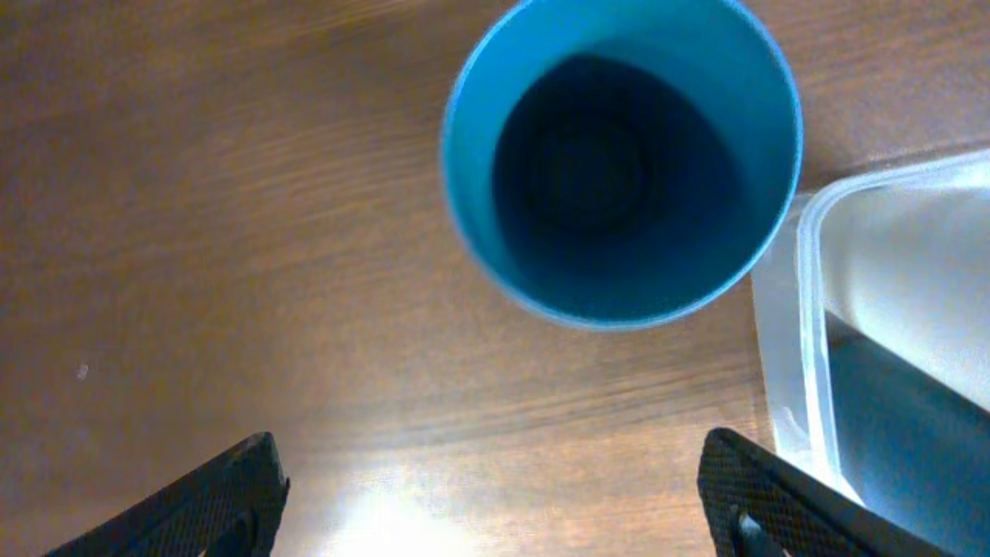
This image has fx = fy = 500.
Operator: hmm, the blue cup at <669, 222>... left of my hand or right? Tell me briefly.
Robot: The blue cup at <669, 222>? right.
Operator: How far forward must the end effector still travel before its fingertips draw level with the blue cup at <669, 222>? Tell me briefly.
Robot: Around 12.4cm to go.
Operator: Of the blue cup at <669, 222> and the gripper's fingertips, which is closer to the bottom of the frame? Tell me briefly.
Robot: The gripper's fingertips are nearer the bottom of the frame than the blue cup at <669, 222>.
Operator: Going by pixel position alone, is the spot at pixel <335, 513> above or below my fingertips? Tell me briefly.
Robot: The spot at pixel <335, 513> appears below the fingertips in the photo.
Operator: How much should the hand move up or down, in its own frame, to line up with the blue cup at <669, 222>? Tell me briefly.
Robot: Approximately 0.3cm up.
